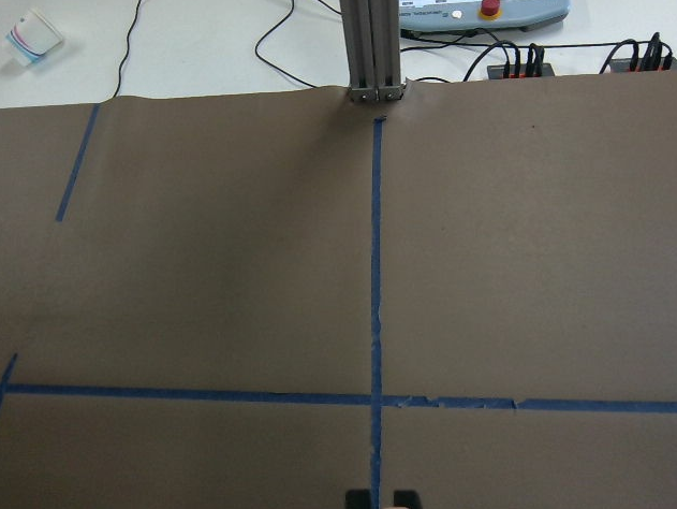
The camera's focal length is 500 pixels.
**Question:** What's the distance from my viewpoint to pixel 381,389? A rough figure will do. Spell it out.
**Answer:** four hundred eighty millimetres

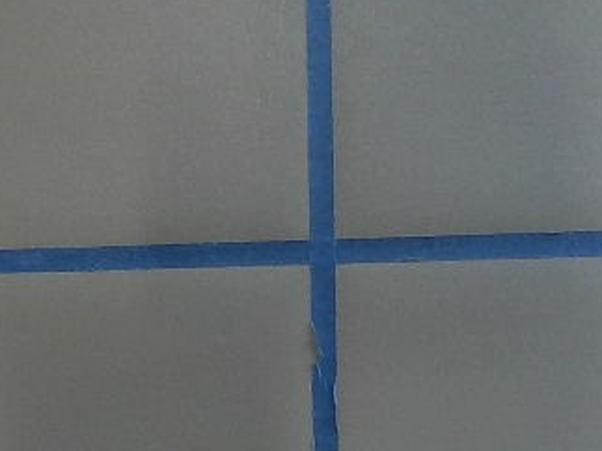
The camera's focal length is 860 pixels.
**Question:** What's the distance from my viewpoint to pixel 295,189? A rough figure will do. Spell it out.
**Answer:** three hundred fifty-two millimetres

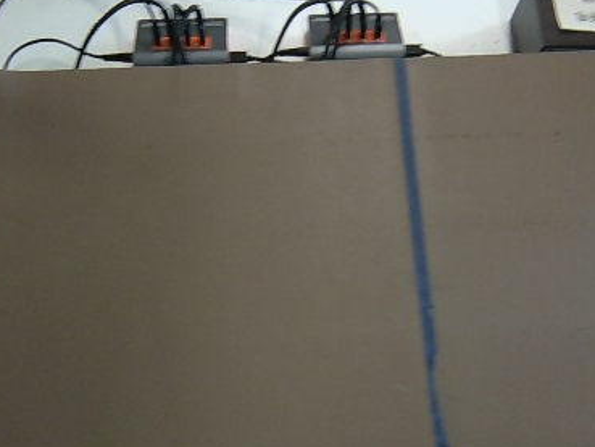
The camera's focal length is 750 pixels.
**Question:** What's the distance from my viewpoint to pixel 474,373? A rough figure will do. Spell it out.
**Answer:** five hundred fifty-six millimetres

